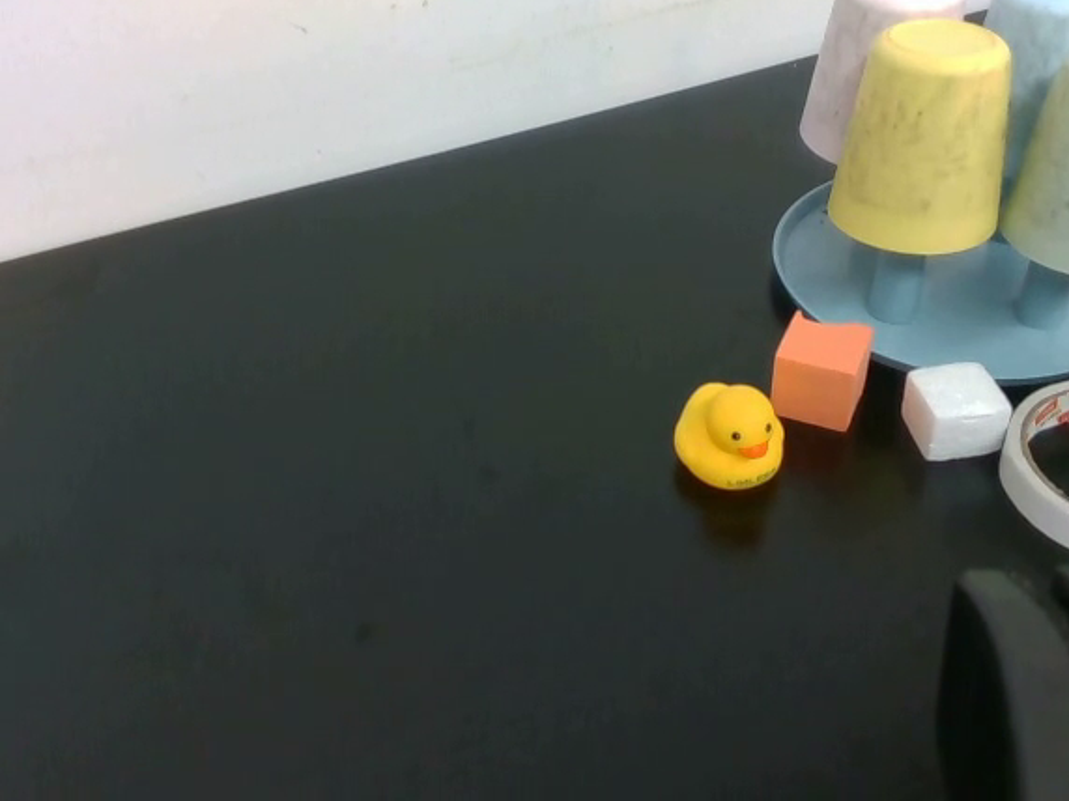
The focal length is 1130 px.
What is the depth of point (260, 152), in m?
0.681
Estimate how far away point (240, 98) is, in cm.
65.7
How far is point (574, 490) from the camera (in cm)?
48.9
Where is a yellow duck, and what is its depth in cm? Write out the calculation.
Location: (729, 437)
Endpoints: (675, 435), (783, 435)
Span in pixels = 783 - 675 = 108 px
True span ≈ 4.7 cm
Distance from the camera = focal length * true span / span in pixels = 1130 * 4.7 / 108 = 49.2 cm
